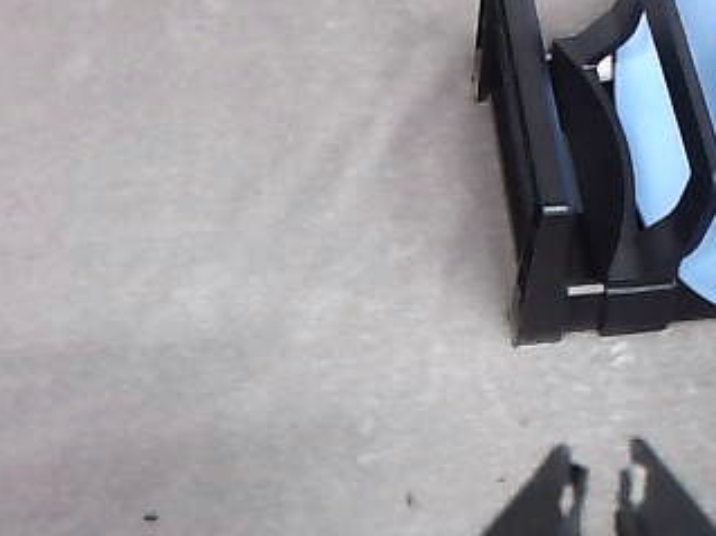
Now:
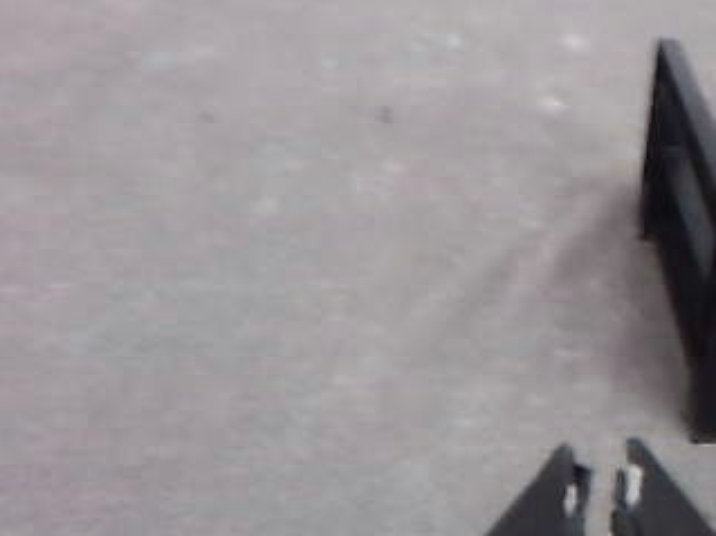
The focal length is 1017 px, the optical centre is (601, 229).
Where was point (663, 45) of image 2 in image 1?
out of view
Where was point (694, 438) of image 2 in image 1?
[516, 340]
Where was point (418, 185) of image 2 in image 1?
[243, 30]
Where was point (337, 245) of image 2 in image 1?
[161, 118]
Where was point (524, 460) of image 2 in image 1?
[361, 376]
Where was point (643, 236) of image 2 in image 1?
[478, 99]
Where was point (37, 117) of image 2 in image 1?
out of view
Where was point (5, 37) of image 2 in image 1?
out of view
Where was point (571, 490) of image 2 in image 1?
on the gripper
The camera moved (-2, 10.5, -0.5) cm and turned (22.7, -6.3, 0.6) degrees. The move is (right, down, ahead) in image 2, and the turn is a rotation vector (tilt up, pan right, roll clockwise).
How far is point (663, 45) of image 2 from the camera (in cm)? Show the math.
In image 1: out of view, so can't triangulate
Depth by eye ≈ 36.0 cm
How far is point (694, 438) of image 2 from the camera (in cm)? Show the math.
In image 1: (516, 340)
Lens distortion: small
Without the rotation = (516, 340) rotated by (-22.7, 6.3, -0.6) degrees = (629, 791)
Parallax in y = 791 - 438 = 353 px
Pixels from centre = 791 - 229 = 562 px
Depth = (focal length × move down - pixels from centre × move ahead) / parallax = (1017 × 10.5 - 562 × (-0.5)) / 353 = (10678.5 - (-281)) / 353 = 10959.5 / 353 = 31.0 cm
